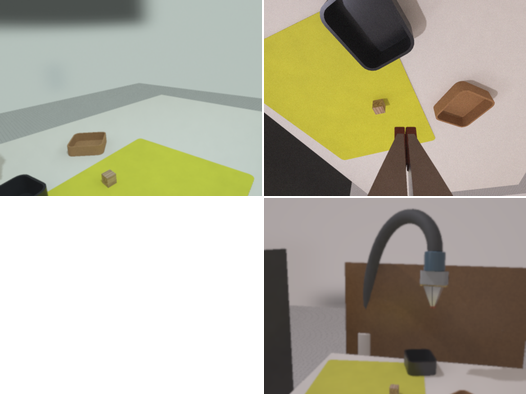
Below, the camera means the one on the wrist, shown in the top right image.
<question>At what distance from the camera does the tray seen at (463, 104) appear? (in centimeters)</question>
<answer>approximately 47.9 cm</answer>
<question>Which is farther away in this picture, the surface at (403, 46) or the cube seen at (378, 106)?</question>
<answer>the cube seen at (378, 106)</answer>
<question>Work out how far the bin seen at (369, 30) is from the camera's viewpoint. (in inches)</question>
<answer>approximately 12.8 in</answer>
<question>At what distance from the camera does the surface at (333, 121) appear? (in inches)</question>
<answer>approximately 20.5 in</answer>
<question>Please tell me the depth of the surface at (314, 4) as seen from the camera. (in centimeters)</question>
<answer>approximately 29.7 cm</answer>
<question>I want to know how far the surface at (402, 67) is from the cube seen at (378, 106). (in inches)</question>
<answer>approximately 4.7 in</answer>
